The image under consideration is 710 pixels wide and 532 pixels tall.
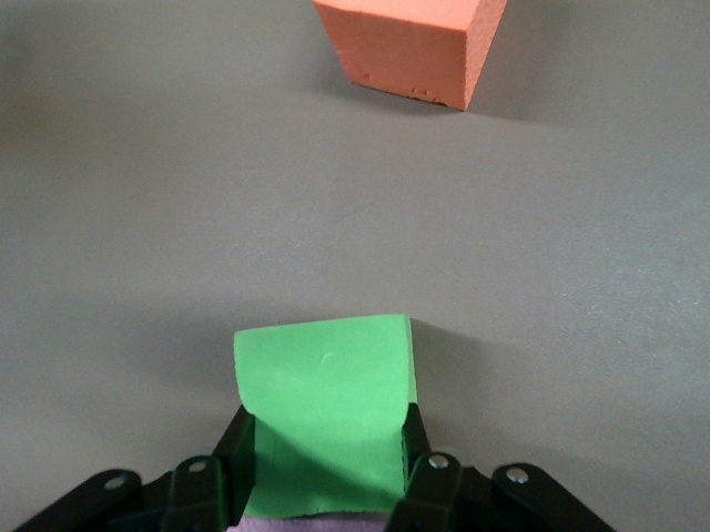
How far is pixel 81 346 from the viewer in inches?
9.51

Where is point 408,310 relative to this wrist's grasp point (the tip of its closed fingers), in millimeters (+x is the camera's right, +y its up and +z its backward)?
(34, 40, -33)

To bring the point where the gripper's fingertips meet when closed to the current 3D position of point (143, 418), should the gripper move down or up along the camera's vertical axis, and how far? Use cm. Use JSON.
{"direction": "down", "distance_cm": 2.0}

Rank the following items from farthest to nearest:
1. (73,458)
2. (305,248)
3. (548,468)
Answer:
(73,458) > (305,248) > (548,468)

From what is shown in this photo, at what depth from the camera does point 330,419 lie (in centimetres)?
13.5

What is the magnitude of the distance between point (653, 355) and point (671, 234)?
5.0 centimetres

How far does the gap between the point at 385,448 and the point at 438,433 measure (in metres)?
0.06

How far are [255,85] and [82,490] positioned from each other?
0.656 feet

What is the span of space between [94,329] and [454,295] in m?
0.20

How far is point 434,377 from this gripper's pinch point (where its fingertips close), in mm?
53

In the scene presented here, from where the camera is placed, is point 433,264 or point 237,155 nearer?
point 433,264

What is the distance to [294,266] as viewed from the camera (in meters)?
0.21

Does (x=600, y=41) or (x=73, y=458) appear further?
(x=73, y=458)

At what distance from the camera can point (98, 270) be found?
0.24 meters

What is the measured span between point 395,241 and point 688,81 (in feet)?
0.46

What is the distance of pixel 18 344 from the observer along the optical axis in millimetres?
253

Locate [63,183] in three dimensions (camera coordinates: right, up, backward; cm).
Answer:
(-17.9, 5.1, -25.9)

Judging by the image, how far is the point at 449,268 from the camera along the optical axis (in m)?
0.19

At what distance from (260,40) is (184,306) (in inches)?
5.94

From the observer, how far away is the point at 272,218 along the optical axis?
0.22 meters

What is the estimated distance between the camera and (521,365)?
182 mm

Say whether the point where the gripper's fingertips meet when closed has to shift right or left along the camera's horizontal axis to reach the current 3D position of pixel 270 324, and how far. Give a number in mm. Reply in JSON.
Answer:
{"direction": "left", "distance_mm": 33}

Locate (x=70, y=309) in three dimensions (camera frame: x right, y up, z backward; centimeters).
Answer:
(-16.6, -2.4, -24.7)

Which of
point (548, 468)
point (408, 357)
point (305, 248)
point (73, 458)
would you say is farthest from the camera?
point (73, 458)

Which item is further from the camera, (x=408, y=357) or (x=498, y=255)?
(x=498, y=255)

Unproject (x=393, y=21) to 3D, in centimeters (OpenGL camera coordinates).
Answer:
(1.3, 8.8, -15.3)

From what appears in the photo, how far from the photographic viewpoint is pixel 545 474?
0.352 feet
